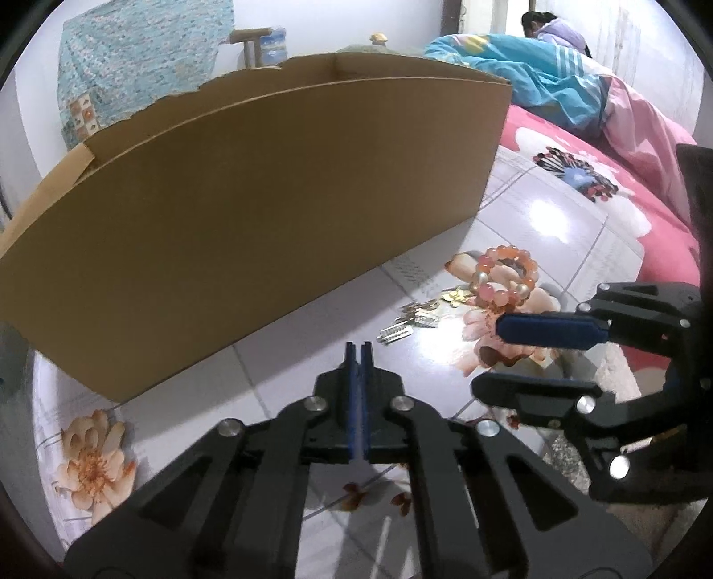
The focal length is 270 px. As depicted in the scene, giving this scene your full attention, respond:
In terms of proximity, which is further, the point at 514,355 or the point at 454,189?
the point at 454,189

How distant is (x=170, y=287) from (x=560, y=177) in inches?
14.66

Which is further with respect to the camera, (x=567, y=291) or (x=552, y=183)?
(x=552, y=183)

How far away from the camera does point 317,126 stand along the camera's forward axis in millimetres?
81

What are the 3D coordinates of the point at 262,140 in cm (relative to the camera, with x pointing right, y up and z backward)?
(-3.0, 4.5, -7.4)

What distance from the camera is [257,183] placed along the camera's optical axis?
0.277ft

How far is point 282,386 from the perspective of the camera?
0.123 m

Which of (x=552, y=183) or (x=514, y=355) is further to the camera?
(x=552, y=183)

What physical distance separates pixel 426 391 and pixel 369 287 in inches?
2.73

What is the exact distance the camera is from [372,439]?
0.067 m

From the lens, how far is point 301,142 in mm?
83

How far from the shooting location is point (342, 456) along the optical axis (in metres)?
0.066

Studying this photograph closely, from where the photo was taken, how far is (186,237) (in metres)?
0.081

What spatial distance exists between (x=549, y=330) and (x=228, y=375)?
16.2cm

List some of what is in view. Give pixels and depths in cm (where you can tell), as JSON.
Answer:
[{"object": "flowered tabletop", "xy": [556, 214], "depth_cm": 19.5}, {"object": "person", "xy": [548, 26]}, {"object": "open cardboard box", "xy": [267, 200], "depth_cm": 9.2}]

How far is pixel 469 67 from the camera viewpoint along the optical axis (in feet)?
1.593

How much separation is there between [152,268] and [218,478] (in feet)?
0.242

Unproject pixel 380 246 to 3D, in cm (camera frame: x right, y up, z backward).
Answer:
(1.2, 2.2, -15.7)
